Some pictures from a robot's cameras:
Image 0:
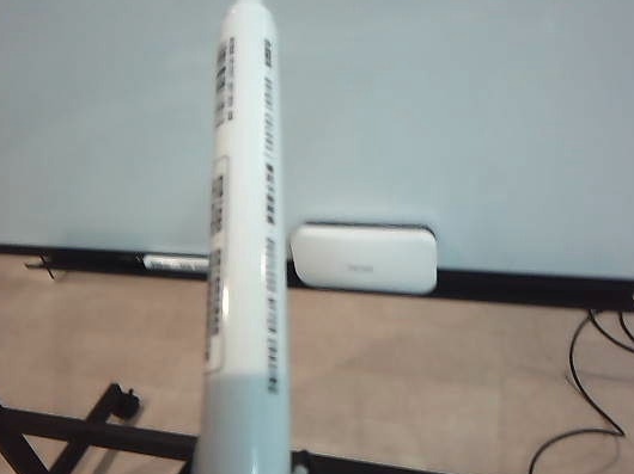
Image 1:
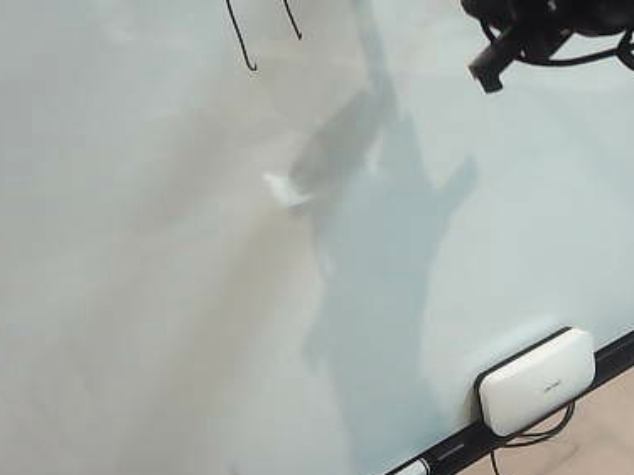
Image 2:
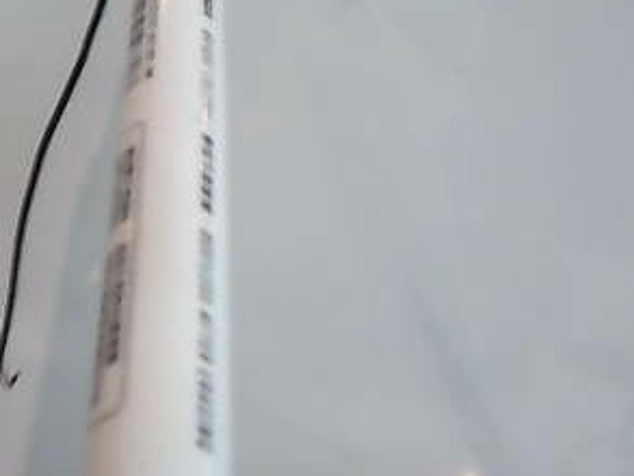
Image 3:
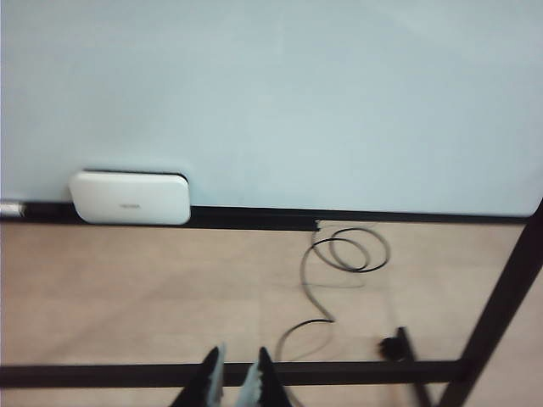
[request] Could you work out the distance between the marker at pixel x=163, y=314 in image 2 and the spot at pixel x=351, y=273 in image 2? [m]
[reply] 0.114
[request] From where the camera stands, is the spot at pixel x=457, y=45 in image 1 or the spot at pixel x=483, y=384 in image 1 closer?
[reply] spot at pixel x=457, y=45 in image 1
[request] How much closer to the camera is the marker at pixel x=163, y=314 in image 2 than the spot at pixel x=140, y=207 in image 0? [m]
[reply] 0.440
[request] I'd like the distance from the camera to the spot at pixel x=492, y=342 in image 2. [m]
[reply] 0.219
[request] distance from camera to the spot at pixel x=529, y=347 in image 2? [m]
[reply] 0.220
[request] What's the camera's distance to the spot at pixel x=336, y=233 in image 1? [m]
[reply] 0.585
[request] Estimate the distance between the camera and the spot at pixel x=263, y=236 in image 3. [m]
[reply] 1.502
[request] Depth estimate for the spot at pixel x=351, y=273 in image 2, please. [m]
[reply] 0.222
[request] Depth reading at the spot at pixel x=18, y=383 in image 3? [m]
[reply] 0.654
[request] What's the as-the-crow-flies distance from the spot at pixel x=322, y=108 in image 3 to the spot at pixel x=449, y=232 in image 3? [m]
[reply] 1.336
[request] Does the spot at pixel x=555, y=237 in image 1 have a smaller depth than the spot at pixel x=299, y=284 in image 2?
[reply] no
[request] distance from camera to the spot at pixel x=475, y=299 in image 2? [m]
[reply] 0.219
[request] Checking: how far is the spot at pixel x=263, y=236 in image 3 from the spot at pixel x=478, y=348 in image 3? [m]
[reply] 0.944
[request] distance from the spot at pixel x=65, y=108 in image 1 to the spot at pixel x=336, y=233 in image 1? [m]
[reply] 0.213
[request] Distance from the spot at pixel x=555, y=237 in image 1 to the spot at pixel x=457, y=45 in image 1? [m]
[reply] 0.215
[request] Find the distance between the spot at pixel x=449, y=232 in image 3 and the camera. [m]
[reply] 1.557
